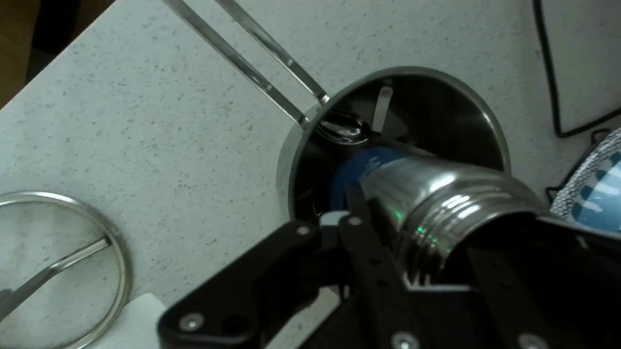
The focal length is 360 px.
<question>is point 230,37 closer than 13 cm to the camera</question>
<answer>No.</answer>
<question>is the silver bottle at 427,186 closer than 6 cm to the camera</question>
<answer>No.</answer>
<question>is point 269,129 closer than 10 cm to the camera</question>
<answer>No.</answer>
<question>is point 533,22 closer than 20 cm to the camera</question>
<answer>No.</answer>
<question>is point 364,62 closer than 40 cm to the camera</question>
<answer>Yes.</answer>
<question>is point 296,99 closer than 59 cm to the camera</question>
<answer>Yes.</answer>
